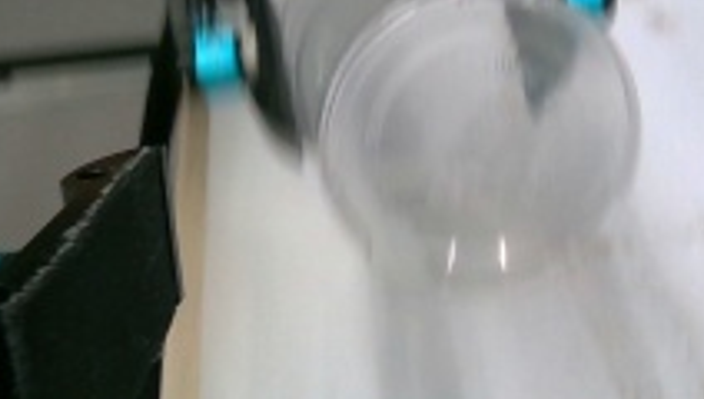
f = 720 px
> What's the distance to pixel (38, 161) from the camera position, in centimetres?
It's about 140.9 centimetres away.
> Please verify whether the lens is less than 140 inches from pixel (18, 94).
yep
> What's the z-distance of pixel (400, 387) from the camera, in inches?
The depth is 9.9 inches.
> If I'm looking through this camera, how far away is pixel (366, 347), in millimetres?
Pixel (366, 347) sits about 263 millimetres away.
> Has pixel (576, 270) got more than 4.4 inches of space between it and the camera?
yep
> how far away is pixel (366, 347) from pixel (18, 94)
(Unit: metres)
Best guess: 1.510 metres.
